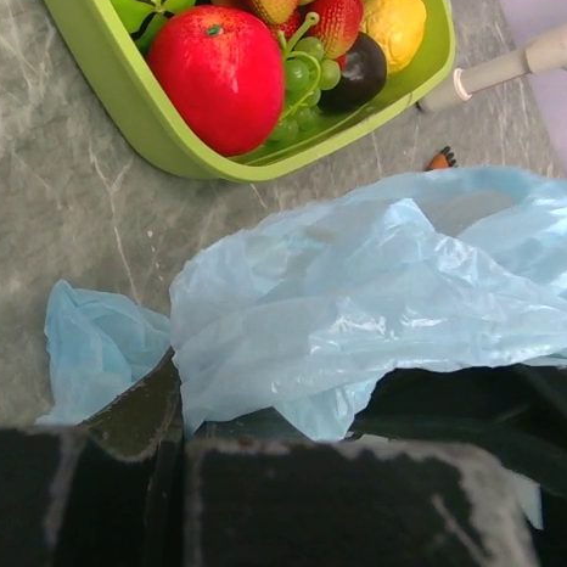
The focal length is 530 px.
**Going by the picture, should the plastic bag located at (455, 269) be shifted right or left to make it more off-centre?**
right

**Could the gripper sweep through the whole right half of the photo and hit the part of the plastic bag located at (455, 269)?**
yes

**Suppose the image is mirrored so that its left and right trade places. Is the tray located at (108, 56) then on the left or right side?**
right

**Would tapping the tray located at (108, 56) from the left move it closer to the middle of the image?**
yes

